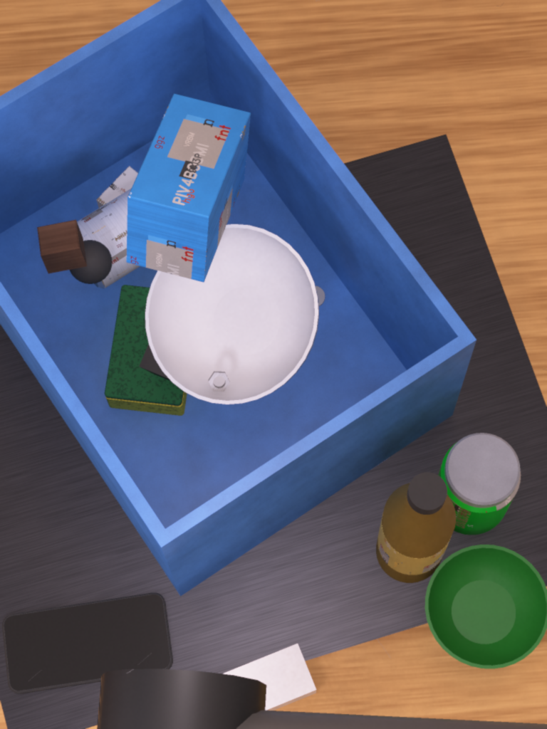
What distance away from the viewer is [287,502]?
4.711 feet

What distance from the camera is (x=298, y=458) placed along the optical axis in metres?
1.317

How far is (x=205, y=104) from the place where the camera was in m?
1.399

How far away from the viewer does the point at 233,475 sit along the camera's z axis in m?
1.534

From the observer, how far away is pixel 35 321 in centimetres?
158.2

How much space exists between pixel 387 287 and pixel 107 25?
0.441m

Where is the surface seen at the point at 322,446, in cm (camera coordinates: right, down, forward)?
(3.9, 6.5, 133.4)

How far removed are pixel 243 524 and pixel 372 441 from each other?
0.132 metres

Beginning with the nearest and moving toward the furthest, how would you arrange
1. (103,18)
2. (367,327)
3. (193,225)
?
(193,225) → (367,327) → (103,18)

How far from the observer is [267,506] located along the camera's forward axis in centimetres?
140.2

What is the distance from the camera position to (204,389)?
143.6cm

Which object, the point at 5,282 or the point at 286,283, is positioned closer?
the point at 286,283

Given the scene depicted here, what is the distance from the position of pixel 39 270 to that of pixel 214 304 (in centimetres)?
21.6

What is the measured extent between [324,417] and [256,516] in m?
0.173

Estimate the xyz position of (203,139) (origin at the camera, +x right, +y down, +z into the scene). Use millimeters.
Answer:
(-57, -184, 1374)

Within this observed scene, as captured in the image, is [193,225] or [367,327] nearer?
[193,225]

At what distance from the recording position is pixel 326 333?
1.574 m
